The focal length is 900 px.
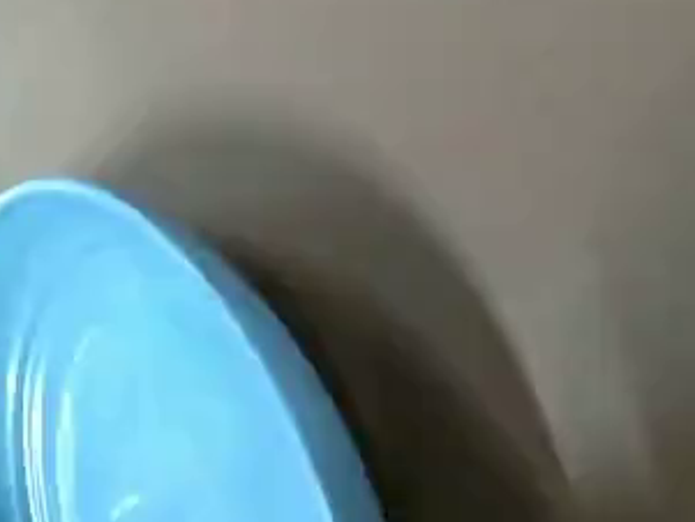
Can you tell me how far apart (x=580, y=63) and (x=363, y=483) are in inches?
3.00

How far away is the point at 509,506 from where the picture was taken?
0.154 meters

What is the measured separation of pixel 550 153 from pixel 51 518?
184 mm

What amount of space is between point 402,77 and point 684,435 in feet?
0.256

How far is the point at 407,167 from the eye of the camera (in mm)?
163

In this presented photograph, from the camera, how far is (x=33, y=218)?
0.687 ft

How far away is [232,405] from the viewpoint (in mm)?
191

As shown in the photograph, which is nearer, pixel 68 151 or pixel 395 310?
pixel 395 310

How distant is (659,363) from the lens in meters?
0.131

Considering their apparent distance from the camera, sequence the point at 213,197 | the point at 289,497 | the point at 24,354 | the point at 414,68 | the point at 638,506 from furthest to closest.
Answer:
the point at 24,354, the point at 213,197, the point at 289,497, the point at 414,68, the point at 638,506

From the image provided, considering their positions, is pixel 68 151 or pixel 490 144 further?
pixel 68 151

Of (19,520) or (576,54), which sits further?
(19,520)

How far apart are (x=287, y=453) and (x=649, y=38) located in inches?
4.08

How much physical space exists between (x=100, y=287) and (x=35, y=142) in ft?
0.207

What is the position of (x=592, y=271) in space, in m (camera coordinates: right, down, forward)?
(0.038, 0.002, 0.138)

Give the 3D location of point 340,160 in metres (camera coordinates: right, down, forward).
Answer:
(-0.001, -0.019, 0.174)

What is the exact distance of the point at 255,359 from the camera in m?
0.154

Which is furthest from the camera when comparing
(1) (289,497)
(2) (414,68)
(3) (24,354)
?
(3) (24,354)

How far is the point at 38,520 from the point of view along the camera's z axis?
25.5 cm

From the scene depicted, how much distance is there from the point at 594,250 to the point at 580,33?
0.108 ft

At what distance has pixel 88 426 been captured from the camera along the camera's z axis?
0.774 ft

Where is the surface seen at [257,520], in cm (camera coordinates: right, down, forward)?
(-1.9, 5.6, 18.9)

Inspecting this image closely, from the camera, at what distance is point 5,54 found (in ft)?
0.865
